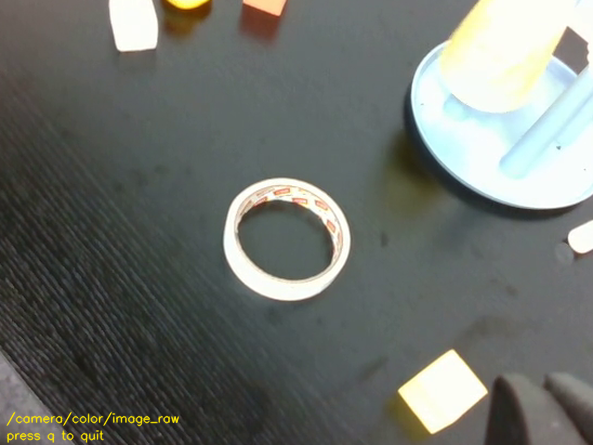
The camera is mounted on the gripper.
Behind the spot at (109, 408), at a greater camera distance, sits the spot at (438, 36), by 24.0 centimeters.
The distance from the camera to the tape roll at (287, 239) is 49.6 centimeters.
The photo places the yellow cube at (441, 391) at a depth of 42.4 centimeters.
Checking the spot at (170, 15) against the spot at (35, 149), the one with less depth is the spot at (35, 149).
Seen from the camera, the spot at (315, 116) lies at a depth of 55.8 centimeters.
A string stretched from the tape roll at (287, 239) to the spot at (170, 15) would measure 23.2 centimeters.
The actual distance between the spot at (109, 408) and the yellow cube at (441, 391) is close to 21.1 centimeters.
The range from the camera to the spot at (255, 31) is 58.8 centimeters.
